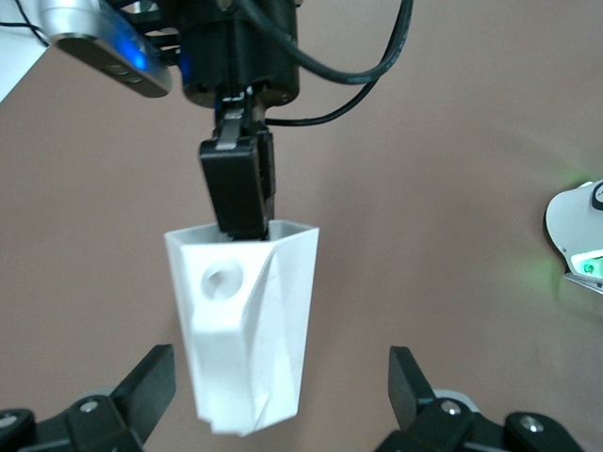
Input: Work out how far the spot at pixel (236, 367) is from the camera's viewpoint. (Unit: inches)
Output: Somewhere near 8.8 in.
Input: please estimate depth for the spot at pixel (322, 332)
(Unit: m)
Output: It's roughly 0.541 m from the lens.
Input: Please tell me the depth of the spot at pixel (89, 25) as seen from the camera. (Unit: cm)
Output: Somewhere near 19.3 cm.
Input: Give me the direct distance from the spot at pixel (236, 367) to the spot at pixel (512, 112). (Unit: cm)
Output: I'd say 71.2 cm.
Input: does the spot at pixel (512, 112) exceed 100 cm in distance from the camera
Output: No.
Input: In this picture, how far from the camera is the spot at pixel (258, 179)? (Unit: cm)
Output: Close to 22.7 cm.
